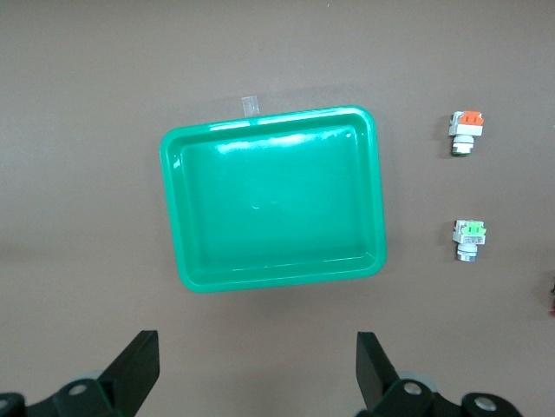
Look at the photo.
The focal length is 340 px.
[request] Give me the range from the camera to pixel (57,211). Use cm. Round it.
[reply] Maybe 57 centimeters.
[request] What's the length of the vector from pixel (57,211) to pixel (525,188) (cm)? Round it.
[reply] About 77 centimeters.
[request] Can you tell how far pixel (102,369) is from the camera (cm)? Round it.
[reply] It's roughly 60 centimeters from the lens.
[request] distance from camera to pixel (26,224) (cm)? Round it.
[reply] Its depth is about 58 centimeters.
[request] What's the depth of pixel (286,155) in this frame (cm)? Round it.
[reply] It's about 54 centimeters away.
